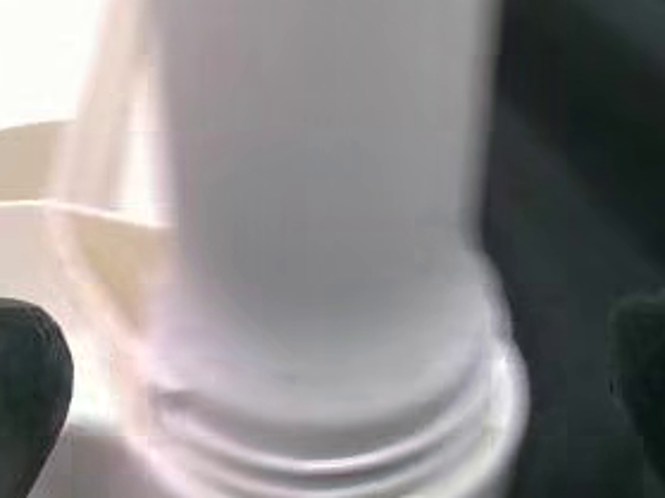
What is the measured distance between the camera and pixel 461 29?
91 millimetres

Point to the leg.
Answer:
(311,29)

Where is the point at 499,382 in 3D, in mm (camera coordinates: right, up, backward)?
(21, -17, -128)

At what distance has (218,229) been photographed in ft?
0.33

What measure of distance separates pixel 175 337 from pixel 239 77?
3.7 cm

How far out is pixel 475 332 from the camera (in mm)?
118

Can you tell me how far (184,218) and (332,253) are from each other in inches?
0.65

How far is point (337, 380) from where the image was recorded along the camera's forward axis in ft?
0.35

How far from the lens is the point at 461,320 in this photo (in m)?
0.12

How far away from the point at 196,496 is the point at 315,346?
1.02 inches

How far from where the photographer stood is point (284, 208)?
9.6 cm

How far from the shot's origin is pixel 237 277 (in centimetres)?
10.3

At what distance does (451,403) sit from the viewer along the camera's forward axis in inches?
4.56

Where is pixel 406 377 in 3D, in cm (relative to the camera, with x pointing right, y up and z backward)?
(0.8, -1.5, -11.0)

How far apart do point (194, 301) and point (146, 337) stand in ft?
0.05
